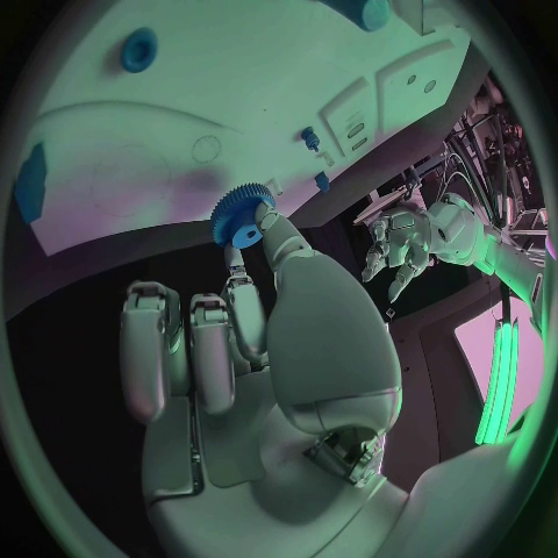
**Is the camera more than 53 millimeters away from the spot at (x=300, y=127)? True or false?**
True.

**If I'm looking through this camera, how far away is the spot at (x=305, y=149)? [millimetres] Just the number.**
157

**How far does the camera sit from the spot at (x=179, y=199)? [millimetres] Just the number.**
128

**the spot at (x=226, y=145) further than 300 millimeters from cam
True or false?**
False.

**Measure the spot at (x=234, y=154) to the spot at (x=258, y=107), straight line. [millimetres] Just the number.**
42

